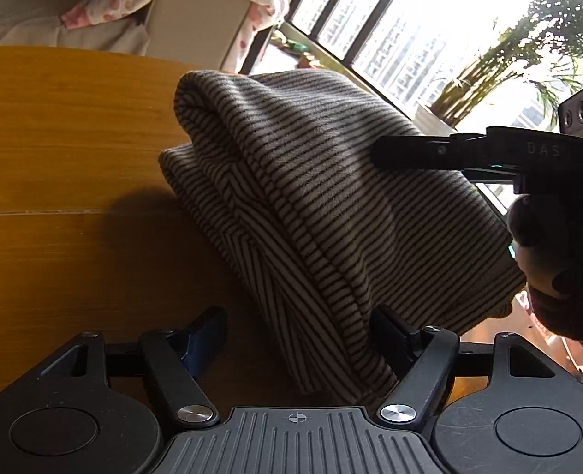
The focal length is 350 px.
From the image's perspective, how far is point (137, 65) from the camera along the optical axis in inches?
12.56

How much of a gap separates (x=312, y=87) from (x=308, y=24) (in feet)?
12.71

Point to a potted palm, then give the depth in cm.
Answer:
(549, 40), 127.2 cm

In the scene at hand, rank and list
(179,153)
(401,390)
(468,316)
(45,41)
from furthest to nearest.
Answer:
1. (45,41)
2. (179,153)
3. (468,316)
4. (401,390)

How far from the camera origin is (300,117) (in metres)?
0.15

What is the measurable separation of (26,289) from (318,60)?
334.7 cm

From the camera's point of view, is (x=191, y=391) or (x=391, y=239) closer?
(x=191, y=391)

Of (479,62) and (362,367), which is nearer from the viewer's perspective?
(362,367)

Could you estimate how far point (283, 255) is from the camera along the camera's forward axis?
0.14 m

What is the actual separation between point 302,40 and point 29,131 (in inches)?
142.23

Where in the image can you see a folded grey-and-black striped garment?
(318, 202)

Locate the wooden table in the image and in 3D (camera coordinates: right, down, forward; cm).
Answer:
(41,133), at (-17.8, -7.3, 19.0)

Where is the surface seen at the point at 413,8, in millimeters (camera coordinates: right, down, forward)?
(989, -1858, 2245)

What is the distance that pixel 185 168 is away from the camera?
18.4 centimetres

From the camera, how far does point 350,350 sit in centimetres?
13.3

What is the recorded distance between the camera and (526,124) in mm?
1675

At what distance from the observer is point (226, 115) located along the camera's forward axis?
14.1 centimetres

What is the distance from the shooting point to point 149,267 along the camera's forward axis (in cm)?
17.0

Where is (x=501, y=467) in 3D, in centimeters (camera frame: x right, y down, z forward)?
(3.6, 4.0, 4.1)

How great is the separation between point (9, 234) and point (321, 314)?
0.16 metres
